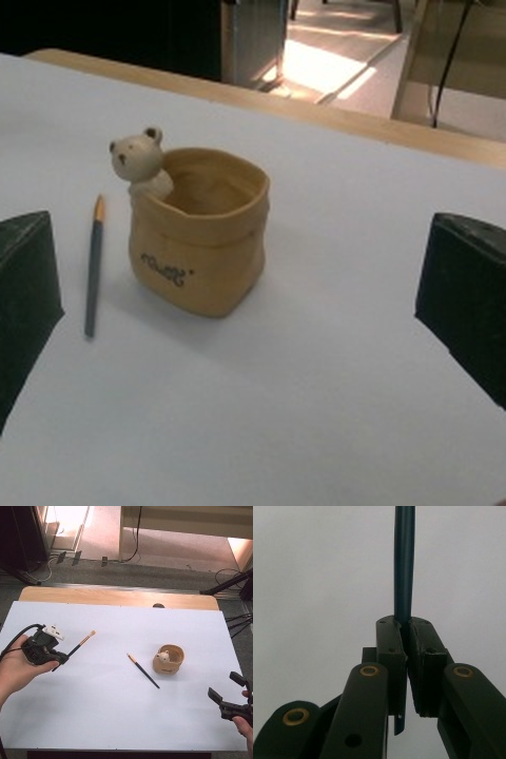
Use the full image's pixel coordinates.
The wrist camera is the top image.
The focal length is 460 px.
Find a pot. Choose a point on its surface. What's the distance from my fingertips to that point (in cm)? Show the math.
Where the fingertips would meet: at (250, 279), depth ≈ 11.2 cm
Pot: at (194, 245), depth ≈ 24.2 cm
Ahead = object depth − fingertip depth = 24.2 − 11.2 = 13.0 cm
Right of the fingertips ≈ -1.9 cm
Down from the fingertips ≈ -1.0 cm
Distance = √(ahead² + right² + down²) = √(13.0² + (-1.9)² + (-1.0)²) = 13.2 cm
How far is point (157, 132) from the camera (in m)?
0.237
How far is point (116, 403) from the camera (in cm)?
23.6
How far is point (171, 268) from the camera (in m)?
0.261
